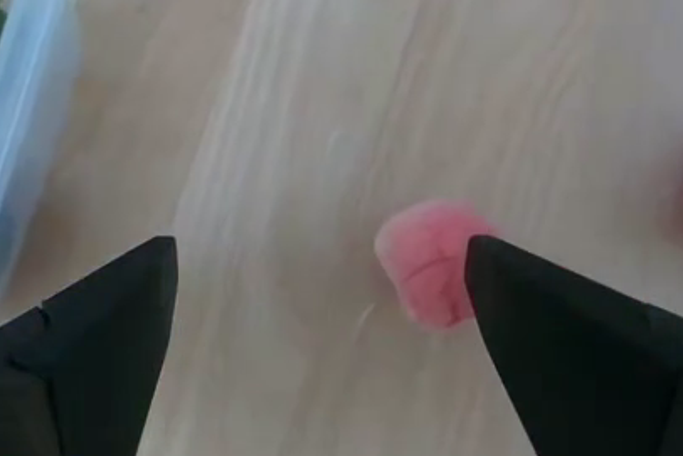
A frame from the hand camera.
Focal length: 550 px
remaining gripper advance to the pink ball-shaped fruit @ [419, 246] (meters): 0.012
sideways move to the pink ball-shaped fruit @ [419, 246] (meters; count right as positive): 0.022
